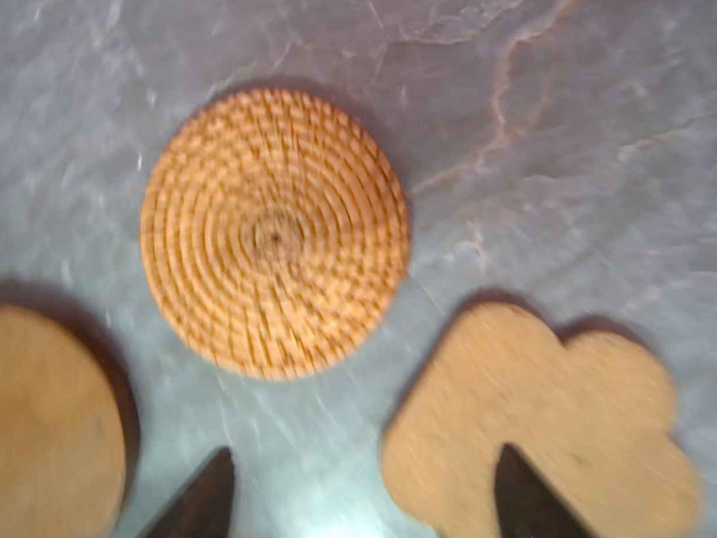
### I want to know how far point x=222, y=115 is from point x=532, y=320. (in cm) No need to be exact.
15 cm

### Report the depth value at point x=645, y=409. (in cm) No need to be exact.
16 cm

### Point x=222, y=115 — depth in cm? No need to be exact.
15 cm

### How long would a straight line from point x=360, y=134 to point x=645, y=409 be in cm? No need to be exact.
15 cm

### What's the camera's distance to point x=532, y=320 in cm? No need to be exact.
16 cm

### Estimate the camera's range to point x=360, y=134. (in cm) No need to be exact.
15 cm

